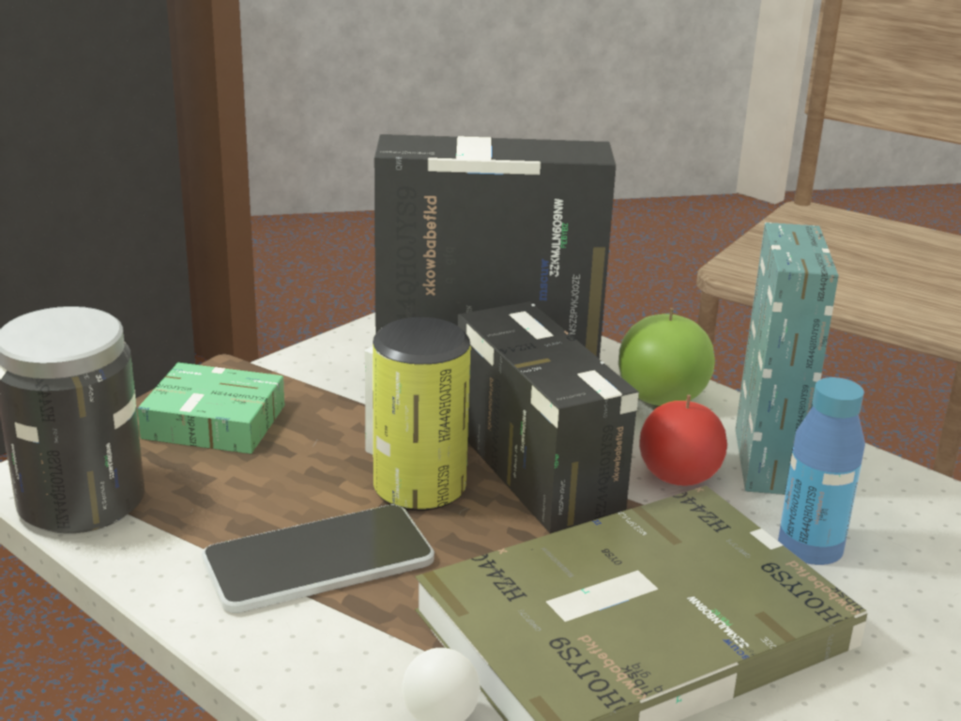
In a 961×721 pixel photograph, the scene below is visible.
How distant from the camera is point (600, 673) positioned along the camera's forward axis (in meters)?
0.709

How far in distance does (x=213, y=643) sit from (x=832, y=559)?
40.6 centimetres

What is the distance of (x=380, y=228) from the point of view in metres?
0.963

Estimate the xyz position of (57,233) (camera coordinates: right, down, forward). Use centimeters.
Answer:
(-72.1, -21.7, 218.1)

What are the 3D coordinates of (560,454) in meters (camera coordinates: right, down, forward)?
(0.053, 0.062, 0.843)

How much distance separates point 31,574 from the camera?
195.4 cm

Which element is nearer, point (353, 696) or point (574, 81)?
point (353, 696)

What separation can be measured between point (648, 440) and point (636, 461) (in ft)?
0.166

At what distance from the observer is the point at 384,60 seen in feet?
10.515

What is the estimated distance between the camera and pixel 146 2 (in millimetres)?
2158

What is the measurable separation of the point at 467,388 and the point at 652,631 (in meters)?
0.217

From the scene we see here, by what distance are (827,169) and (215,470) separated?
9.842 feet

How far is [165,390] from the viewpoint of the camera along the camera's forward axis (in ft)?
3.199

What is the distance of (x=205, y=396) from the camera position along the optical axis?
3.176 feet

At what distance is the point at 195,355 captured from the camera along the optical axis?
261.2 centimetres

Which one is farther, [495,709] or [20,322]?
[20,322]

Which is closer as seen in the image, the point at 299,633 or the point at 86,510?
the point at 299,633
